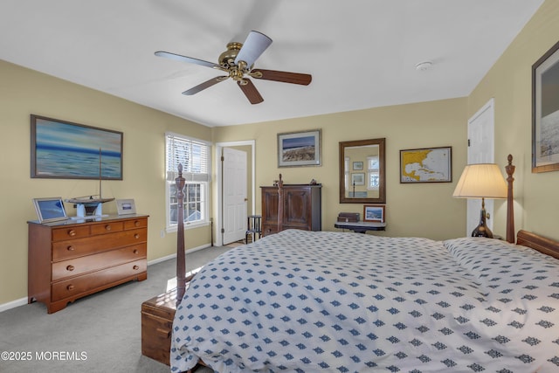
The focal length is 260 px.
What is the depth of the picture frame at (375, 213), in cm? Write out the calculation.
Edges: (363, 213), (385, 213)
Real size: about 35.0 cm
Size in the image = 385 - 363 = 22 px
Depth = focal length * real size / size in the image = 260 * 35.0 / 22 = 413.6 cm
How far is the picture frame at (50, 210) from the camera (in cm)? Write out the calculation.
Edges: (35, 209), (65, 210)
Real size: about 32.1 cm
Size in the image = sqrt((65 - 35)^2 + (210 - 209)^2) = 30 px
Depth = focal length * real size / size in the image = 260 * 32.1 / 30 = 278.2 cm
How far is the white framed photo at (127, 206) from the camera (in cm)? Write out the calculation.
Edges: (116, 207), (135, 207)
Real size: about 26.8 cm
Size in the image = 135 - 116 = 19 px
Depth = focal length * real size / size in the image = 260 * 26.8 / 19 = 366.7 cm
